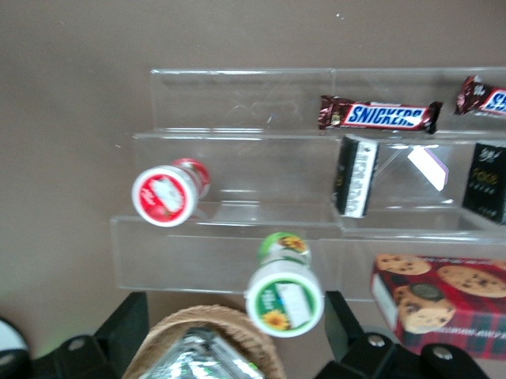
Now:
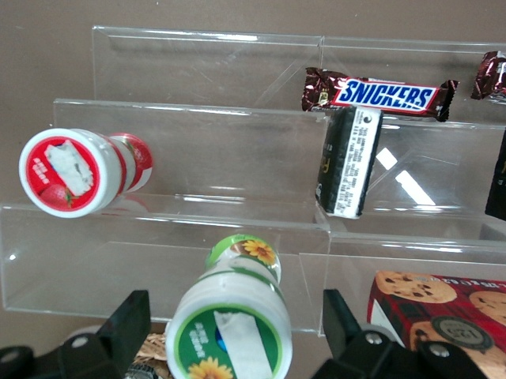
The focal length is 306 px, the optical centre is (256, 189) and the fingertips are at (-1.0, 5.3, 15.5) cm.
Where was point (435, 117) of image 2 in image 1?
[425, 130]
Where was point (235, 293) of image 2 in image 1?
[287, 272]
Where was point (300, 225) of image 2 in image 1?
[321, 224]
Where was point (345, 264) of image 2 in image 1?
[355, 249]
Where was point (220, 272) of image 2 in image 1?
[276, 260]
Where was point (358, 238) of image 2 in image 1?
[363, 231]
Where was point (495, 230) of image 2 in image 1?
[467, 220]
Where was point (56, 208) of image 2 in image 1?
[159, 221]
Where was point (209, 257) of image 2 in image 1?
[263, 249]
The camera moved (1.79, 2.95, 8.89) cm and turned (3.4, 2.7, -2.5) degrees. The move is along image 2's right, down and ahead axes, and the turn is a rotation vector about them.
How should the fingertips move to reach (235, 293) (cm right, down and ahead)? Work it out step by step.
In image 1: (287, 272)
Lens distortion: small
Corrected for the turn = (287, 272) rotated by (-3.4, -2.7, 2.5) degrees = (269, 292)
Disparity in x = 269 - 235 = 34 px
Pixels from centre = 269 - 256 = 13 px
Depth = (focal length * move right - pixels from centre * move ahead) / disparity = (306 * 1.79 - 13 * 8.89) / 34 = (547.74 - 115.57) / 34 = 432.17 / 34 = 12.7 cm
Right of the camera = (x - centre x) * depth / focal length = (235 - 256) * 12.7 / 306 = -0.9 cm
Down from the camera = (y - centre y) * depth / focal length = (293 - 189) * 12.7 / 306 = 4.3 cm
Offset = (right, down, depth) - fingertips = (-0.9, 4.3, 12.7) - (-1.0, 5.3, 15.5) = (0.1, -1.0, -2.8) cm
Is that point where the fingertips would close? maybe
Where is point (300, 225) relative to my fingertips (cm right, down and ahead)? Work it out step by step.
In image 1: (321, 224)
Lens distortion: small
Corrected for the turn = (321, 224) rotated by (-3.4, -2.7, 2.5) degrees = (305, 245)
Disparity in y = 245 - 225 = 20 px
Pixels from centre = 245 - 189 = 56 px
Depth = (focal length * move down - pixels from centre * move ahead) / disparity = (306 * 2.95 - 56 * 8.89) / 20 = (902.7 - 497.84) / 20 = 404.86 / 20 = 20.2 cm
Right of the camera = (x - centre x) * depth / focal length = (300 - 256) * 20.2 / 306 = 2.9 cm
Down from the camera = (y - centre y) * depth / focal length = (225 - 189) * 20.2 / 306 = 2.4 cm
Offset = (right, down, depth) - fingertips = (2.9, 2.4, 20.2) - (-1.0, 5.3, 15.5) = (3.9, -2.9, 4.7) cm
Is that point where the fingertips would close? no
